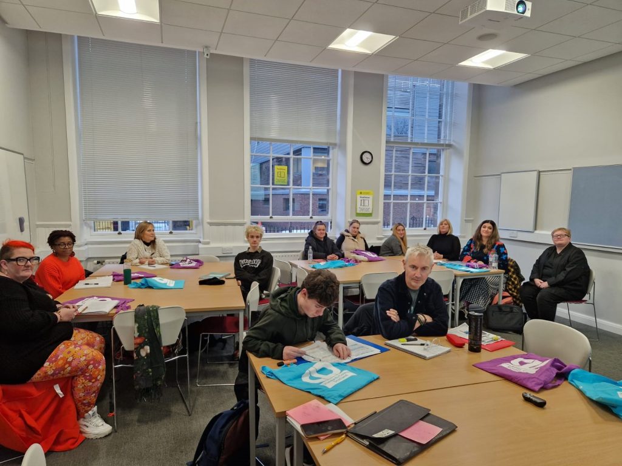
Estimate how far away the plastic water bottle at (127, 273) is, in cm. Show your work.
Opposite edges: (127, 259), (127, 285)
Real size across the line of sight ≈ 24.8 cm
Size in the image = 285 − 259 = 26 px
Focal length ≈ 370 px
Depth = focal length × real size / size in the image = 370 × 24.8 / 26 = 352.9 cm
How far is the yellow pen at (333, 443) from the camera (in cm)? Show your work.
Opposite edges: (321, 452), (346, 435)
Real size across the line of sight ≈ 10.7 cm
Size in the image = √((346 − 321)² + (452 − 435)²) = 30 px
Depth = focal length × real size / size in the image = 370 × 10.7 / 30 = 132.0 cm
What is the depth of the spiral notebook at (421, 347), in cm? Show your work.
Opposite edges: (384, 342), (450, 350)
Real size across the line of sight ≈ 37.4 cm
Size in the image = √((450 − 384)² + (350 − 342)²) = 66 px
Depth = focal length × real size / size in the image = 370 × 37.4 / 66 = 209.7 cm
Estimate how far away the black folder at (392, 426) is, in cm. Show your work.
Opposite edges: (348, 433), (456, 426)
Real size across the line of sight ≈ 39.3 cm
Size in the image = √((456 − 348)² + (433 − 426)²) = 108 px
Depth = focal length × real size / size in the image = 370 × 39.3 / 108 = 134.6 cm
